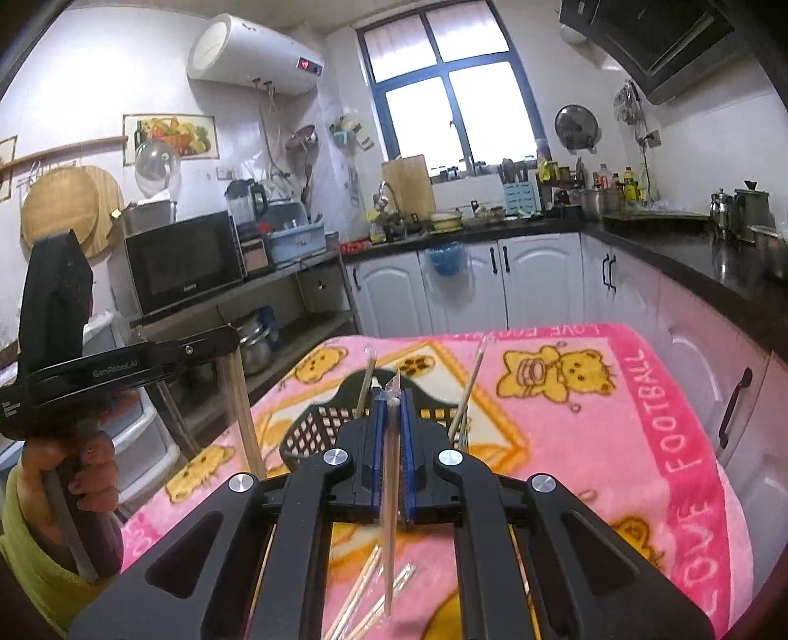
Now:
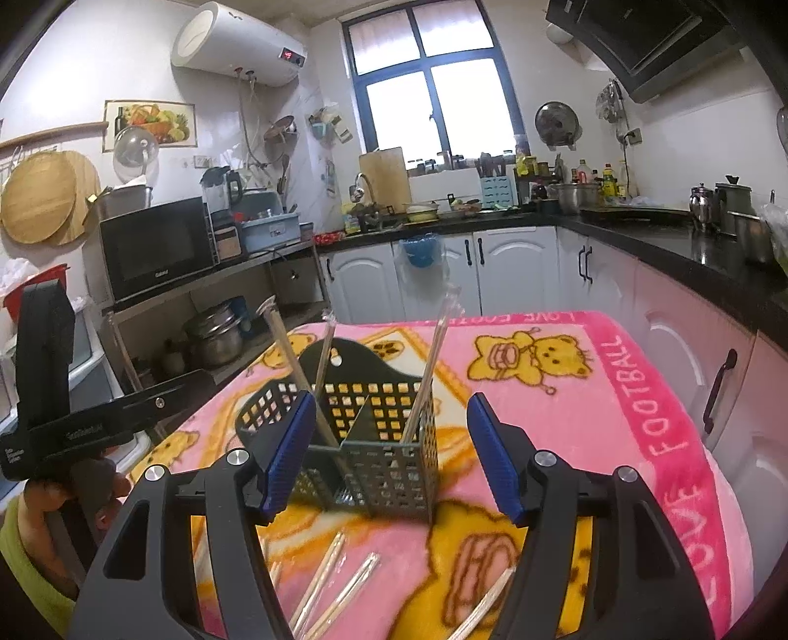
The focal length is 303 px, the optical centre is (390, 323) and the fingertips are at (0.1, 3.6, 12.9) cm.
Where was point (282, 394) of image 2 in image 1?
[323, 417]
